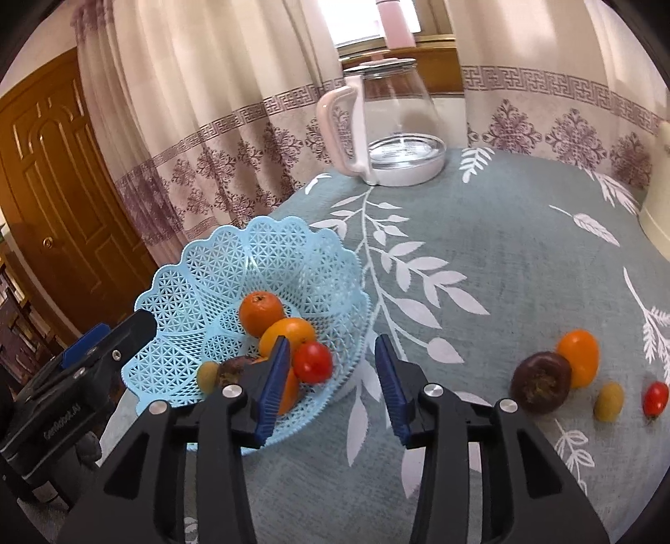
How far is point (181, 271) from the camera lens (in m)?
0.238

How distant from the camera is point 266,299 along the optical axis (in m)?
0.203

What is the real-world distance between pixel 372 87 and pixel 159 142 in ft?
3.352

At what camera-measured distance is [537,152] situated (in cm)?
35.5

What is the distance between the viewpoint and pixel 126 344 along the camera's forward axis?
3.88 inches

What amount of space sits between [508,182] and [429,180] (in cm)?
12.4

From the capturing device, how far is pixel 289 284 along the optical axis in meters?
0.248

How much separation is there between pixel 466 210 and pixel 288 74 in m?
0.499

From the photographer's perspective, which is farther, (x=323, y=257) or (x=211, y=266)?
(x=211, y=266)

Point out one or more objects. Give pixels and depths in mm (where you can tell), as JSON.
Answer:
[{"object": "red tomato", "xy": [312, 362], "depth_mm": 154}, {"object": "glass kettle", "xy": [394, 126]}, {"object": "light-blue lattice basket", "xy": [218, 268], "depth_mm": 256}, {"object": "small tomato", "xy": [655, 400]}, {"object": "passion fruit", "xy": [540, 383], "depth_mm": 107}, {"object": "yellow fruit", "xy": [609, 402]}]

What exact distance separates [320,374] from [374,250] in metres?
0.152

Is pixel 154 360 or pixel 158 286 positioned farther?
pixel 158 286

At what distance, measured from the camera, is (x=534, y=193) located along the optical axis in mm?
258

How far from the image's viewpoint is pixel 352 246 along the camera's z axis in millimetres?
279

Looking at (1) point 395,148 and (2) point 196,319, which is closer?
(2) point 196,319

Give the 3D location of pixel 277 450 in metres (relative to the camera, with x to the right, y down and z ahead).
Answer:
(-0.038, 0.120, 0.145)

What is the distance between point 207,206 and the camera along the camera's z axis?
3.548 ft

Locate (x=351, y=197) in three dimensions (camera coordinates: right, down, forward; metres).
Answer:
(0.028, -0.114, 0.362)
